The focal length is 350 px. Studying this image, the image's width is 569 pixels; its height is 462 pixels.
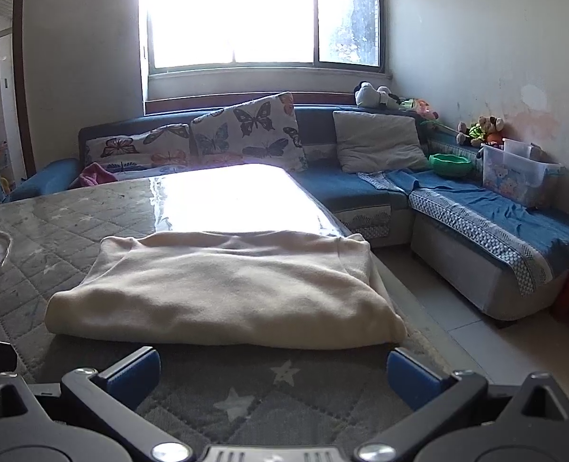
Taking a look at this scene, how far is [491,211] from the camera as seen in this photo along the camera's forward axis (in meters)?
1.420

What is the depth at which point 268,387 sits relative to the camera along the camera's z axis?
8.51 inches

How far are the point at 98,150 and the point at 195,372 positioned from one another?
1.911 m

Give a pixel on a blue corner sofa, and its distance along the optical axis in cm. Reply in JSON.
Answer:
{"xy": [439, 202], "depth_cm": 154.1}

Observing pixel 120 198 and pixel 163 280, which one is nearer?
pixel 163 280

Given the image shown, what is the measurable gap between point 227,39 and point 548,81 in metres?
2.376

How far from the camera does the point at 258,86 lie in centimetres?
268.0

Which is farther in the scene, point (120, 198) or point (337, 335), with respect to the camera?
point (120, 198)

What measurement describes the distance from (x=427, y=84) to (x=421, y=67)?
0.547 feet

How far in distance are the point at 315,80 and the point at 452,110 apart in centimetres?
115.7

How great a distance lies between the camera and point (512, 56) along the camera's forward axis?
161.2 cm

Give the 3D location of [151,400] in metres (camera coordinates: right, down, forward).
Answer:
(-0.088, 0.111, 0.200)

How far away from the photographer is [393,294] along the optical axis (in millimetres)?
312

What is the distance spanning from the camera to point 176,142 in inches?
73.87

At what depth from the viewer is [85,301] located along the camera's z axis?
0.839 ft

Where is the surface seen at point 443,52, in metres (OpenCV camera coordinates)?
(1.195, -1.377, 2.216)

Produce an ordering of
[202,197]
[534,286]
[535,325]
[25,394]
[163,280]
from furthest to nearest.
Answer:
[535,325] → [534,286] → [202,197] → [163,280] → [25,394]

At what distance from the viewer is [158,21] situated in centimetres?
236.2
